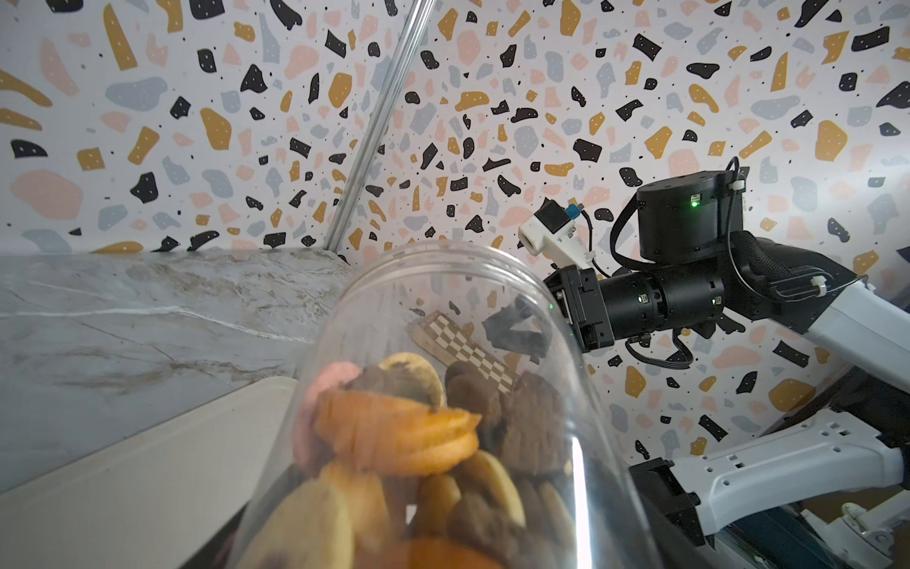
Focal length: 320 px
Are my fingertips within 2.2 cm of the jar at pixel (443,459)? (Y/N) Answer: N.
